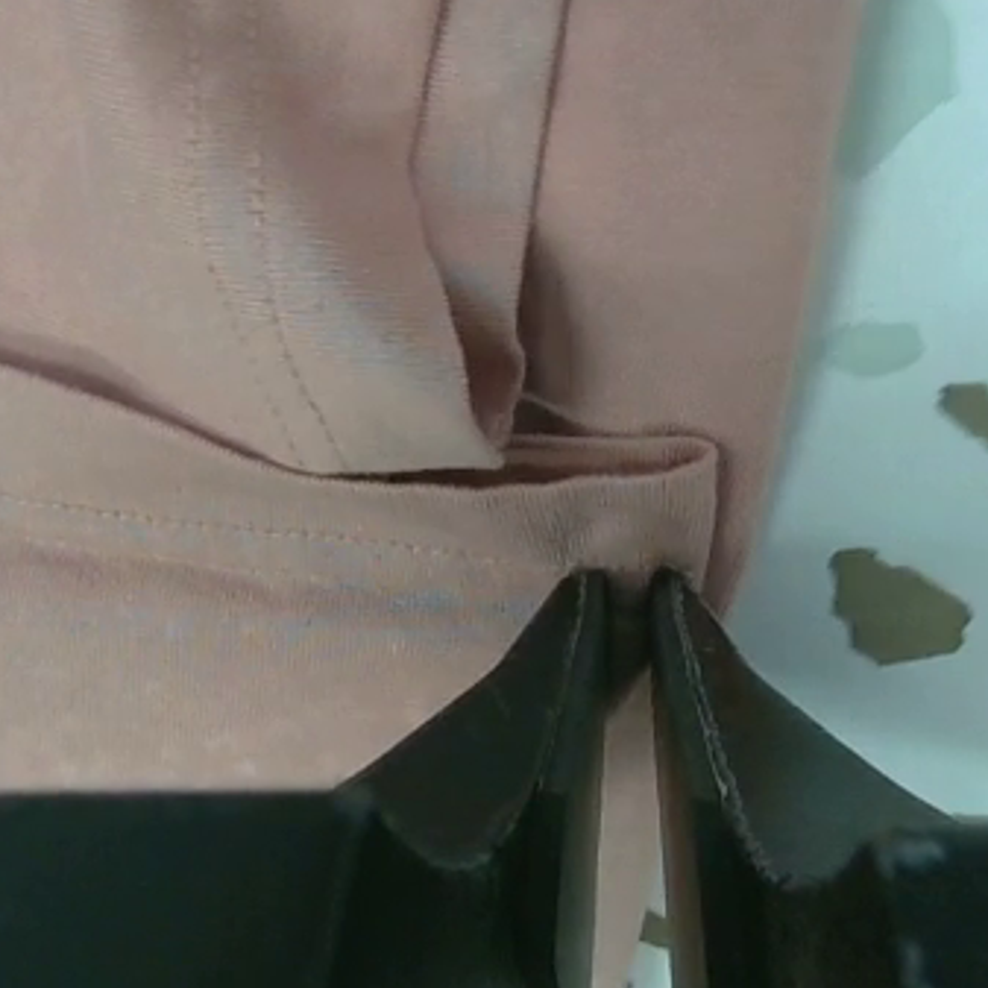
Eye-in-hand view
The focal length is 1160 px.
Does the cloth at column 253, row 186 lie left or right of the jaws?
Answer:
Left.
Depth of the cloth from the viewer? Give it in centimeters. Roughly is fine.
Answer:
~12 centimetres.
